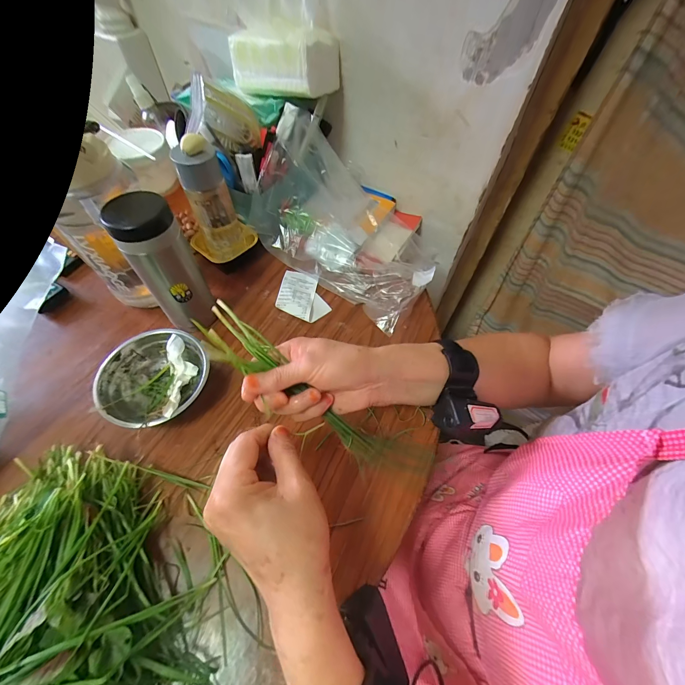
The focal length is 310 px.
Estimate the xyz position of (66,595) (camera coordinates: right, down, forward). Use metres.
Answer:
(-0.219, 0.201, 0.249)

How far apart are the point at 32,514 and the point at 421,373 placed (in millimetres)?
372

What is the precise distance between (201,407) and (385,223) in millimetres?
403

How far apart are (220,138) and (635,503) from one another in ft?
1.87

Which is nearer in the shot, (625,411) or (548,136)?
(625,411)

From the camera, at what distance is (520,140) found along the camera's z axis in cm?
52.5

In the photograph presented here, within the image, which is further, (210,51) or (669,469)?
(210,51)

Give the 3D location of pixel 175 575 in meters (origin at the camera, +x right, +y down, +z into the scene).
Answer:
(-0.163, 0.227, 0.306)

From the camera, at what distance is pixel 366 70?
0.47 meters

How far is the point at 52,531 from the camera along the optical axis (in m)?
0.27

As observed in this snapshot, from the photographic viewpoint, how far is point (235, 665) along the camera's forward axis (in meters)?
0.28

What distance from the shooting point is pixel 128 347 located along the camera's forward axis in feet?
1.29

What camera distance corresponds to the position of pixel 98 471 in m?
0.32

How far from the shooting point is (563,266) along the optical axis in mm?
656

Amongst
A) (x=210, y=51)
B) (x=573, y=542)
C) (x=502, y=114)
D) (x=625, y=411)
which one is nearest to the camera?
(x=573, y=542)

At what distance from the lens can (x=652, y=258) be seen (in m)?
0.59

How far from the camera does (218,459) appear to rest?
0.36 m

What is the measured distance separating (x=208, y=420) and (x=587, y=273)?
2.521 feet

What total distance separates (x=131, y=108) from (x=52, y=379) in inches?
16.52

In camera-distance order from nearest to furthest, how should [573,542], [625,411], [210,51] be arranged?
[573,542]
[625,411]
[210,51]

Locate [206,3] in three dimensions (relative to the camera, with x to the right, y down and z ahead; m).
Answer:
(-0.204, -0.508, 0.472)

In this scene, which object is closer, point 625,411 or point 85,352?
point 625,411

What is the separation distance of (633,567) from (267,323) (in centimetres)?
42.9
